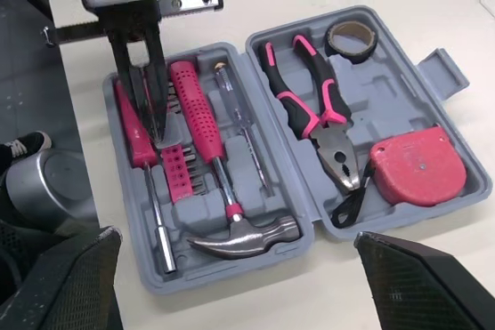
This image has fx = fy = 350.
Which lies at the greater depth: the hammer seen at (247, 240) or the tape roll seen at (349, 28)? tape roll
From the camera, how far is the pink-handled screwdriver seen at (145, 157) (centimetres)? 26.6
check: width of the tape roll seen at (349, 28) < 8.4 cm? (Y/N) Y
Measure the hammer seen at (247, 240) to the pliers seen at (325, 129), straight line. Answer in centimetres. 10.8
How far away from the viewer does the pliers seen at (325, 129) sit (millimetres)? 264
